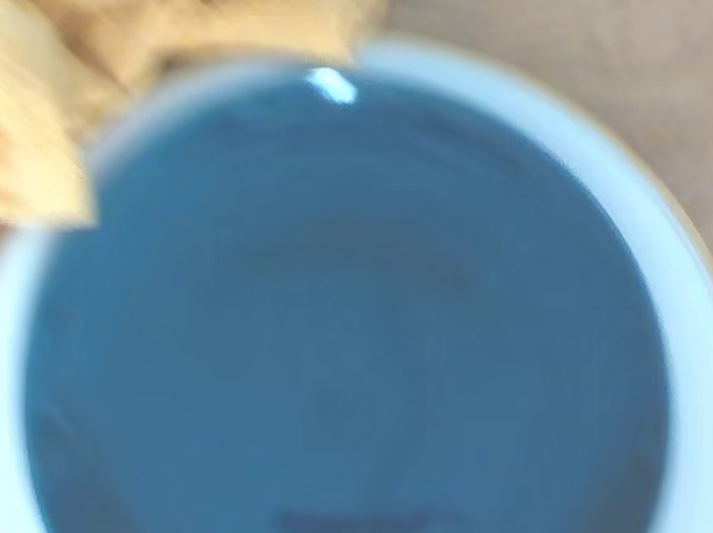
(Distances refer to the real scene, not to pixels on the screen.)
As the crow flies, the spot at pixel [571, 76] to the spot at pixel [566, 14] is 2.5 cm.
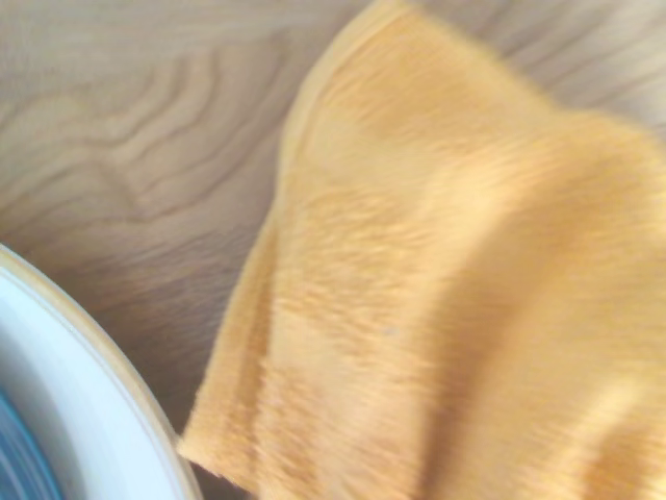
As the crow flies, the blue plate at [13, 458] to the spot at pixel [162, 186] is 8.5 cm.
